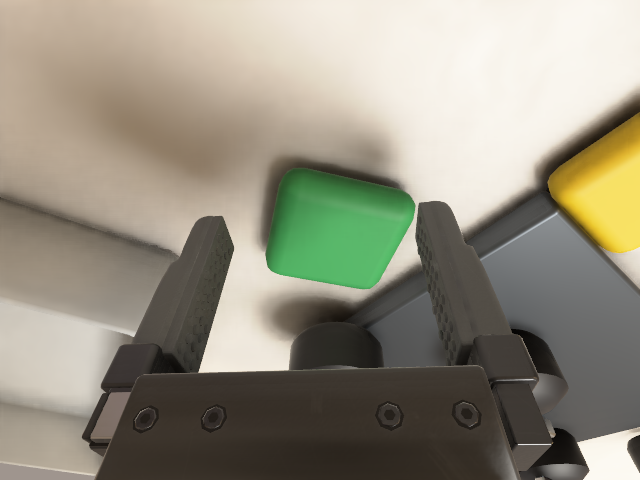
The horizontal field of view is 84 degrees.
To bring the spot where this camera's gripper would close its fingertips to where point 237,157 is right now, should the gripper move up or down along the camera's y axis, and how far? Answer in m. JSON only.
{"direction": "up", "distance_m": 0.030}

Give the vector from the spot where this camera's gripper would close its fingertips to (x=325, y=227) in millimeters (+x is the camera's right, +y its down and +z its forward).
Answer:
(2, 0, 20)

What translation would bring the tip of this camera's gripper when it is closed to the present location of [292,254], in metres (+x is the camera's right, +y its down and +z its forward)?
(-0.013, 0.012, 0.031)

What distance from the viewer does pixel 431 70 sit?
123 mm

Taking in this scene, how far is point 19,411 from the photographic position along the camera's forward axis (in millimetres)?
312

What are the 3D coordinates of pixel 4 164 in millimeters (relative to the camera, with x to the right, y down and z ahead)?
(-137, -33, 153)

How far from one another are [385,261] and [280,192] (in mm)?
59

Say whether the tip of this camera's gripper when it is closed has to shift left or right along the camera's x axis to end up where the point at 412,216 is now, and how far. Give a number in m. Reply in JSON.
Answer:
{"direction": "right", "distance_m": 0.039}

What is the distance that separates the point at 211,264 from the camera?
11.5cm

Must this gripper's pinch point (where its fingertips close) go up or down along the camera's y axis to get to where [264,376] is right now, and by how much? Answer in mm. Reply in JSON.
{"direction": "down", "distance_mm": 32}

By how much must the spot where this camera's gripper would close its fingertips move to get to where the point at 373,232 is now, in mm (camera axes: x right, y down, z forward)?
(23, 2, 21)

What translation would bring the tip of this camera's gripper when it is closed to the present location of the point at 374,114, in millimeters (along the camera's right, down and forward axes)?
(21, -43, 4)

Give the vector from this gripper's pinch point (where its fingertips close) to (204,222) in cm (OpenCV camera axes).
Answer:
(-4.1, -0.1, -0.6)

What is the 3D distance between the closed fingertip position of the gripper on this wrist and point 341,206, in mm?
17

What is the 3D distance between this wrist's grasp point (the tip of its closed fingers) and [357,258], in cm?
3.9

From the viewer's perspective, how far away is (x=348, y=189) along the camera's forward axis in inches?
5.60

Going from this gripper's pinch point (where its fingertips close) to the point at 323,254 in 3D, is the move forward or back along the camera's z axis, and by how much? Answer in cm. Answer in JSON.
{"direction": "forward", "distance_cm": 3.1}

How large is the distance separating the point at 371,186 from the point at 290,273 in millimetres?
58

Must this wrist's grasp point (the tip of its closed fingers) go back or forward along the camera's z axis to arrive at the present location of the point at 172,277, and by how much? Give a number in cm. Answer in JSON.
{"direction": "back", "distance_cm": 2.5}

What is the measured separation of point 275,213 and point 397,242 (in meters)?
0.055
